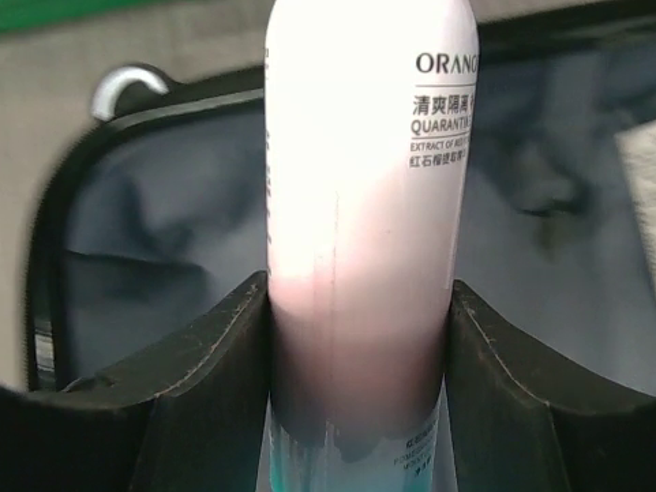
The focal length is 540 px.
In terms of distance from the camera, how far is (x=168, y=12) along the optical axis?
1.187ft

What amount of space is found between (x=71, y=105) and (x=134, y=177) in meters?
0.149

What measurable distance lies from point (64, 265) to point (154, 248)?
52mm

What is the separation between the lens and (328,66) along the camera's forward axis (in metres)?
0.094

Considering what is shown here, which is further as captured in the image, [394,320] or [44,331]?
[44,331]

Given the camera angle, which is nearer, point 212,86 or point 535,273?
point 212,86

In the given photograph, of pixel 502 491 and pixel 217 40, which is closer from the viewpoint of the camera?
pixel 502 491

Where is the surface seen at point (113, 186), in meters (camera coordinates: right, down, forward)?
(-0.101, -0.029, 0.259)

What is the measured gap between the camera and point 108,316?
0.870ft

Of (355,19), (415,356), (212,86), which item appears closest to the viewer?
(355,19)

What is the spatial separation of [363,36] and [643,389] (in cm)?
27.0

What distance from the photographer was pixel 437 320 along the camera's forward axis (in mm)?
117

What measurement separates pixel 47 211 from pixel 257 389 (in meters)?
0.167

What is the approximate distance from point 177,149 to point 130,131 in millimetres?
25

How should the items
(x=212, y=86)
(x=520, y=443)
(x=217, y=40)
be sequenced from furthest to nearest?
(x=217, y=40), (x=212, y=86), (x=520, y=443)

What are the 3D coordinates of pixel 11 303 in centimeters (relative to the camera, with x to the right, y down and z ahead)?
(-21.1, 3.8, 37.3)

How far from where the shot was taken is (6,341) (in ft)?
1.221

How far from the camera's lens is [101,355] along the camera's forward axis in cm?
25.8

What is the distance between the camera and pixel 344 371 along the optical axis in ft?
0.374

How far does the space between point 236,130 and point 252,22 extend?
0.431ft

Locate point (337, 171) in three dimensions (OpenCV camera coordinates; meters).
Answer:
(0.002, -0.014, 0.100)

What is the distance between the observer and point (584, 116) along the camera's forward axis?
0.240m

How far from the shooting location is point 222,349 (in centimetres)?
9.4
